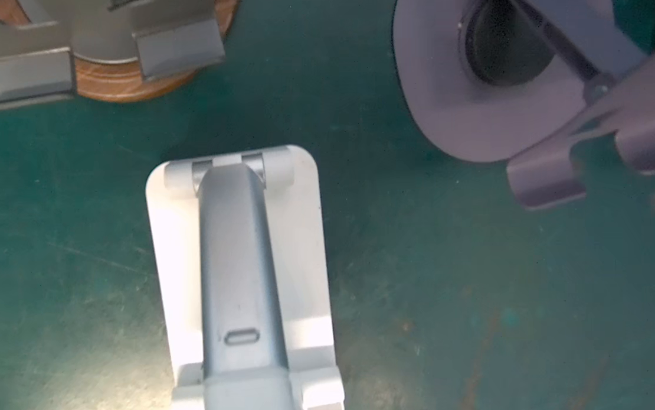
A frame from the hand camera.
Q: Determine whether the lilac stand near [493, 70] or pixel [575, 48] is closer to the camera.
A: pixel [575, 48]
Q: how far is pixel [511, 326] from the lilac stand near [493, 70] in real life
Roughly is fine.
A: 10 cm
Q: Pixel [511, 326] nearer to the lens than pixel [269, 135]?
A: nope
